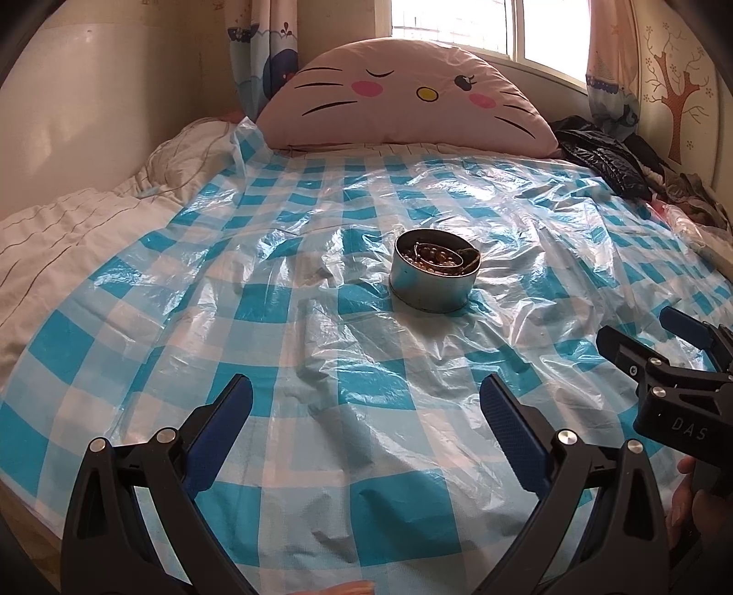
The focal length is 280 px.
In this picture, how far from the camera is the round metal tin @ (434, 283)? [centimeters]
27.4 cm
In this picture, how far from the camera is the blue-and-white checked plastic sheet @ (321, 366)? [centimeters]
22.5 cm
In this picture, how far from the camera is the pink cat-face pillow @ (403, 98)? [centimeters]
73.6 cm
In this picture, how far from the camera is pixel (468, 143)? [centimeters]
79.6 cm
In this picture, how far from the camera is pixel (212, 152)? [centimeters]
58.2 cm
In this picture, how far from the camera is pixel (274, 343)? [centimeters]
25.1 cm
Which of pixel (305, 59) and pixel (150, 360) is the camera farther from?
Pixel (305, 59)
